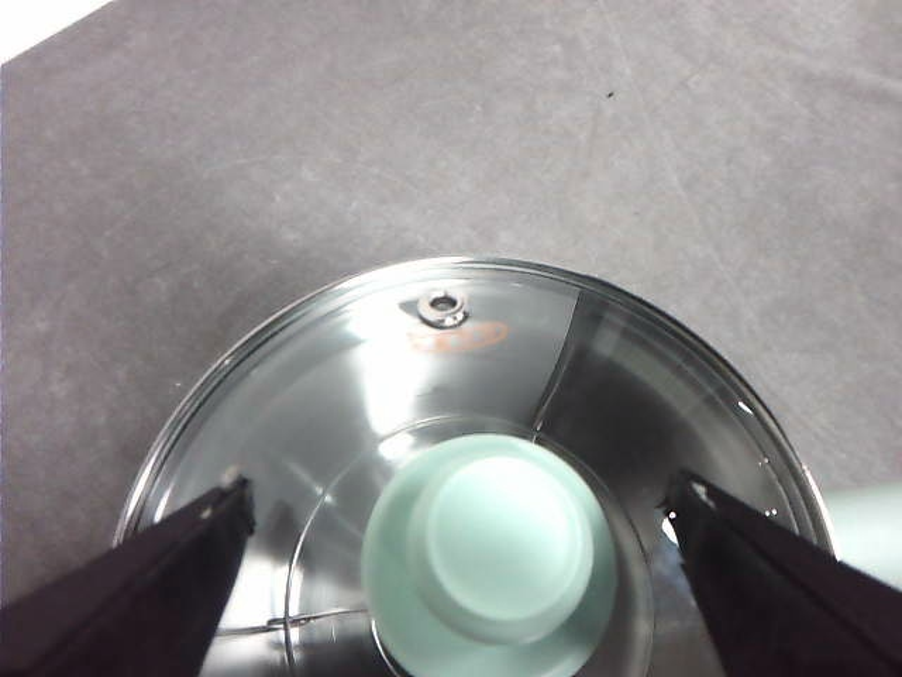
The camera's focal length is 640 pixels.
The fingertips would draw level with the lid seen at [409, 358] after a forward move of 6.6 centimeters.
Laterally, the lid seen at [409, 358] lies away from the gripper tips by 1.6 centimeters to the left.
